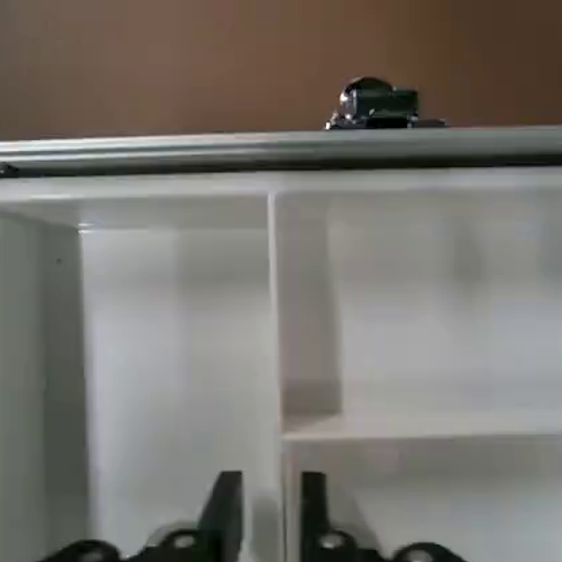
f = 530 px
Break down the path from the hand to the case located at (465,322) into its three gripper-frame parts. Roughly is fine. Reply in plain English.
64 millimeters to the right, 50 millimeters up and 29 millimeters forward in the hand's frame.
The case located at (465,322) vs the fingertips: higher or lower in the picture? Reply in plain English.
In the picture, the case located at (465,322) appears higher than the fingertips.
